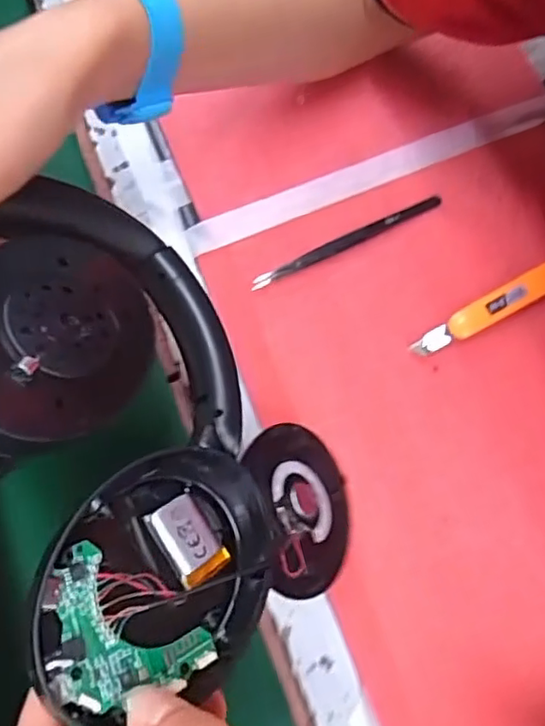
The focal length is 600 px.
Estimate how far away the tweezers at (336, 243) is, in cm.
38.1
